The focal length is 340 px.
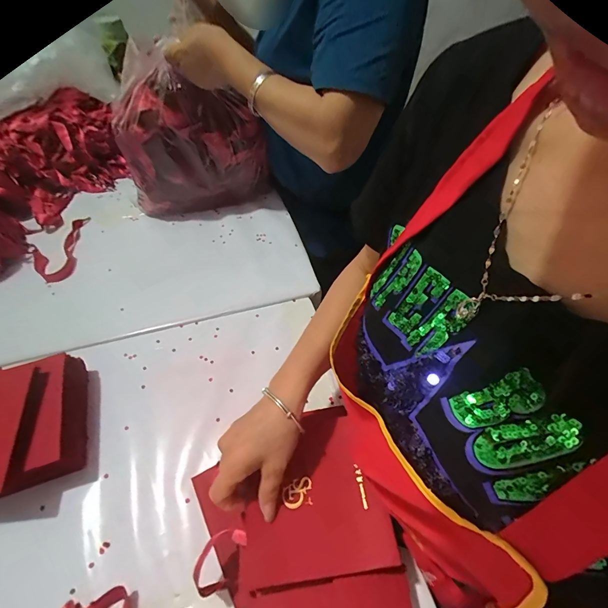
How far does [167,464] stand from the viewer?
417mm

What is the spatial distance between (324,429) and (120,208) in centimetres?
61.9

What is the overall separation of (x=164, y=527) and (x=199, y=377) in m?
0.183

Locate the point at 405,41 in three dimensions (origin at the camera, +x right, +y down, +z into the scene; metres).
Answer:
(0.130, -0.336, 0.437)

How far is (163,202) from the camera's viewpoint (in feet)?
2.231

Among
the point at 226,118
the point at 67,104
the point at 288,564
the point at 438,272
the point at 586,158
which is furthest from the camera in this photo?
the point at 67,104

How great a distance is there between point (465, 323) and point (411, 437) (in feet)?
0.233

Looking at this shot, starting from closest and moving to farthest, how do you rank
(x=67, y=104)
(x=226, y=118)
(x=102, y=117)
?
(x=226, y=118) → (x=67, y=104) → (x=102, y=117)

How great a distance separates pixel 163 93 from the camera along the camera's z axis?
21.77 inches

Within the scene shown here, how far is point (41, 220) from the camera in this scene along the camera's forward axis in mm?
652

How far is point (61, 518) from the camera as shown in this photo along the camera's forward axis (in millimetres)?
386

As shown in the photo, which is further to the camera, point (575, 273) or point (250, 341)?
point (250, 341)

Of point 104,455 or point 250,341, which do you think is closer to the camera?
point 104,455

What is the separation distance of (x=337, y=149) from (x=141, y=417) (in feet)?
1.434

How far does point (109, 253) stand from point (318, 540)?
1.935 ft

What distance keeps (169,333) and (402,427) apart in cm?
43.1

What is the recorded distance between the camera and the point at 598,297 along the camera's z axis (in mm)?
132

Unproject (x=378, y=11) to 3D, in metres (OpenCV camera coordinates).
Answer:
(0.084, -0.333, 0.388)

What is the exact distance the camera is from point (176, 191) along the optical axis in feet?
2.160

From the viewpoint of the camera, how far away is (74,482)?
409 millimetres

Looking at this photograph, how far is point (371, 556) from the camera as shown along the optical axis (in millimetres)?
317

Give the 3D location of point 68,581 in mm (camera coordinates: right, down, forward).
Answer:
(-242, 285, 350)
